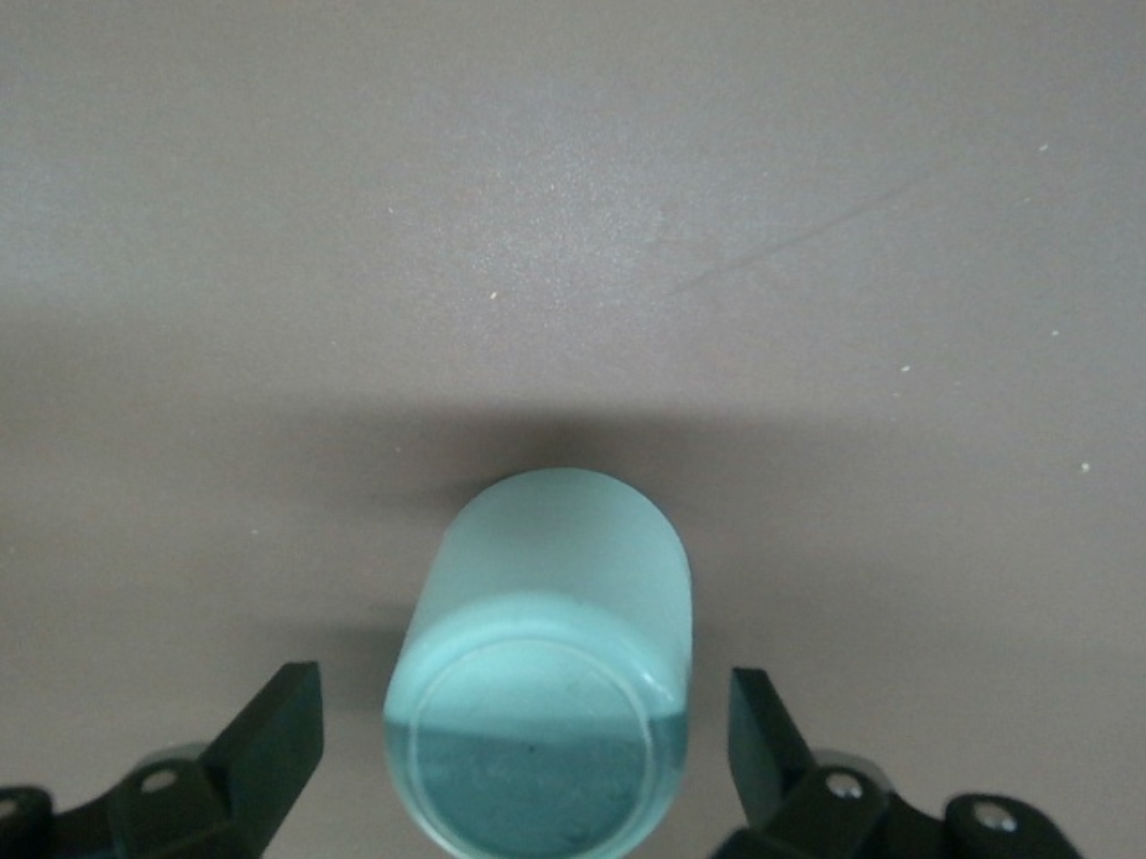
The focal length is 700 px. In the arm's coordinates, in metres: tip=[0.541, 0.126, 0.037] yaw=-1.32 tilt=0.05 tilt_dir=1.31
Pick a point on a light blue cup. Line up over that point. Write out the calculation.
Light blue cup: pixel (539, 693)
Spot straight below the gripper: (531, 684)
Gap right in the image ≈ 0.006 m
Gap up in the image ≈ 0.018 m
Image right, in the arm's axes = (cos(yaw), sin(yaw)) = (cos(-1.32), sin(-1.32)) = (0.248, -0.969)
Image up, in the arm's axes = (-sin(yaw), cos(yaw)) = (0.969, 0.248)
Move = gap right × image right + gap up × image up = 0.006 × (0.248, -0.969) + 0.018 × (0.969, 0.248) = (0.019, -0.001) m
Goal = tip + move = (0.541, 0.126) + (0.019, -0.001) = (0.560, 0.125) m
Distance to move = √(0.019² + (-0.001)²) = 0.019 m
Already lined up (within 0.02 m)? 0.019 < 0.02, so yes
